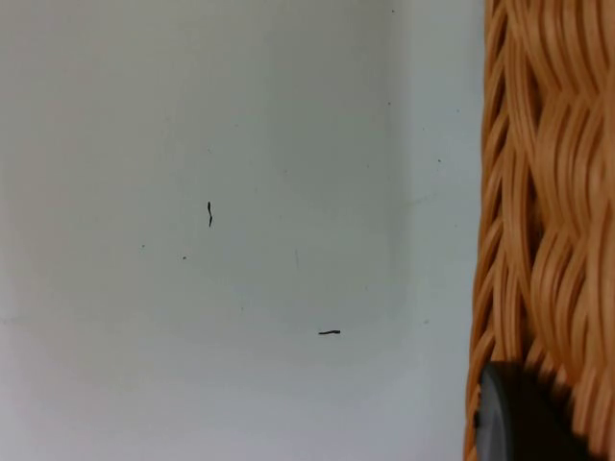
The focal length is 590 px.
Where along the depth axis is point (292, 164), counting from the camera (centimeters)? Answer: The depth is 33.6 cm.
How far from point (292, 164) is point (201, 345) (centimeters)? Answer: 11.3 cm
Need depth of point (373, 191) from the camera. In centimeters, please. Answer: Looks like 35.6 cm.
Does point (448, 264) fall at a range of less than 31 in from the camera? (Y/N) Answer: Y
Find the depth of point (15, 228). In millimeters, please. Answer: Roughly 285 mm from the viewpoint.
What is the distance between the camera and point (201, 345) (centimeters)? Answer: Estimated at 32.4 cm.
